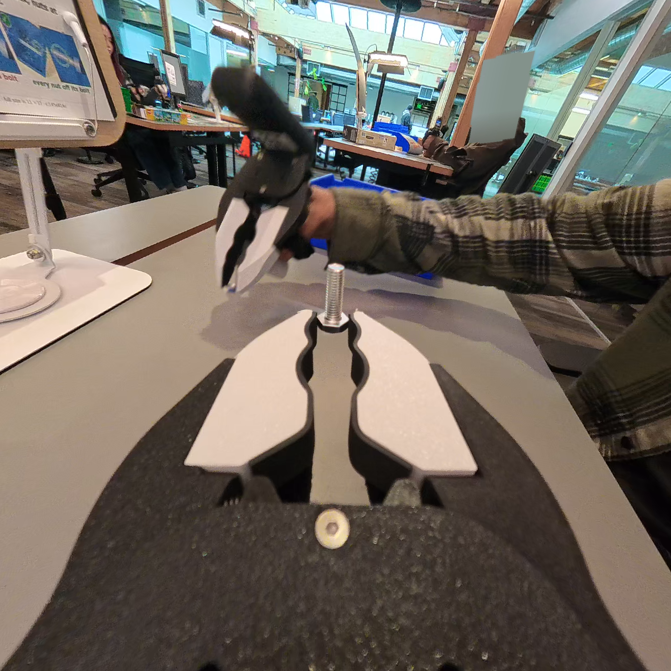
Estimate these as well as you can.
nearer to lens (point column 3, row 171 / the white stand at column 34, row 203) = the white stand at column 34, row 203
dist point column 508, row 190 to the silver threaded bolt at column 334, row 290 = 198.7 centimeters
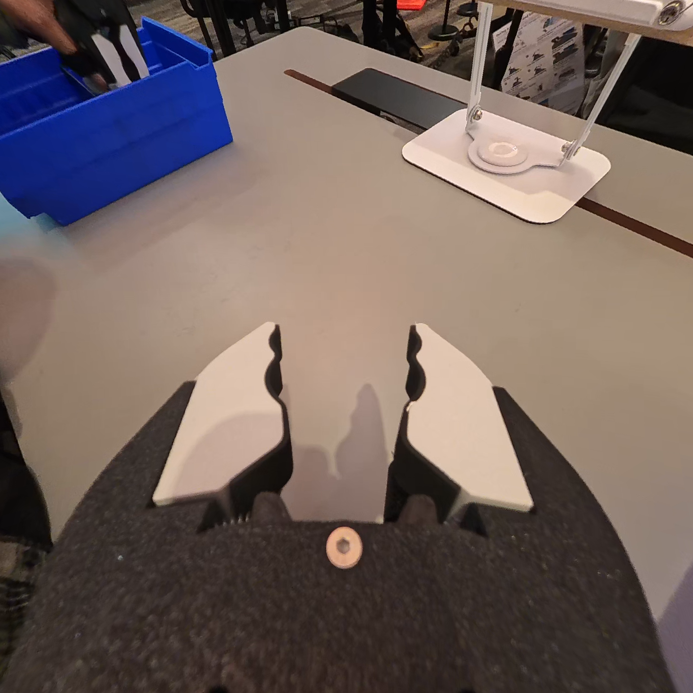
nearer to lens (the flat black slab at column 394, row 97 / the bin at column 112, row 149) = the bin
dist the grey table at column 338, row 225 to point column 600, row 355 = 29.5 centimeters
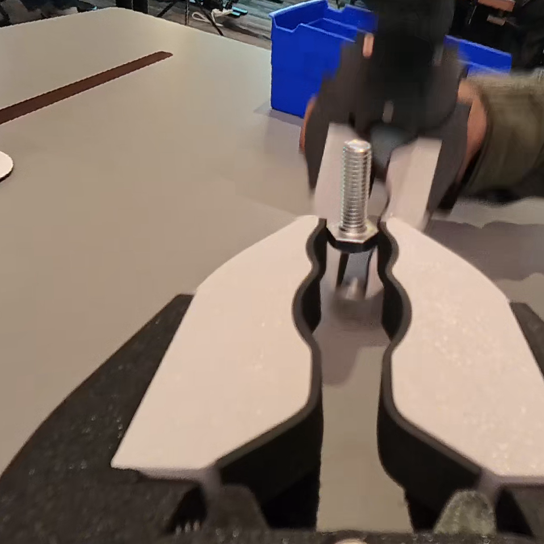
nearer to lens (point column 370, row 454 / the bolt at column 355, row 183) = the bolt at column 355, row 183
dist the grey tabletop at column 107, row 213 to the blue plastic bin at column 307, row 54 = 28.3 centimeters
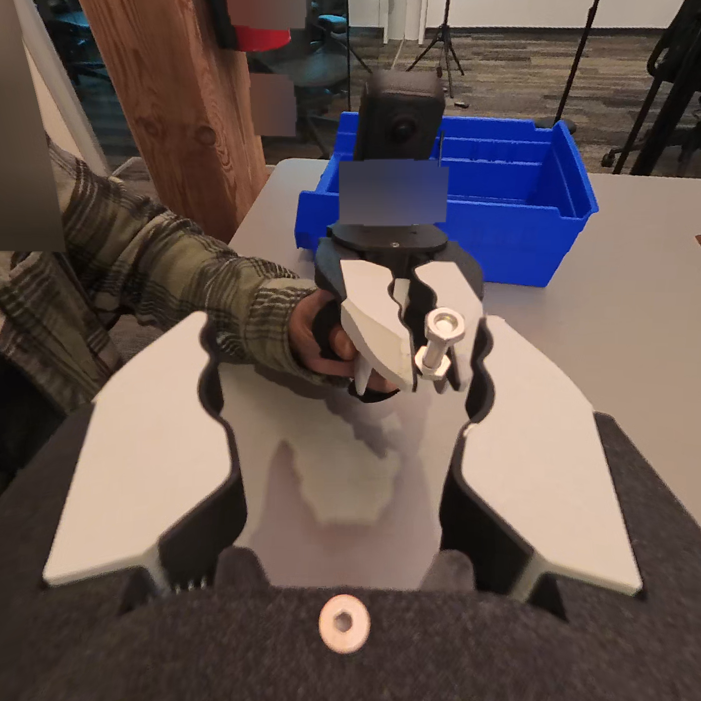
nearer to lens (the grey table at column 649, row 356 / point column 538, row 119) = the grey table at column 649, row 356
dist the blue bin at column 518, row 220 to the grey table at column 649, row 356 = 17.9 centimeters
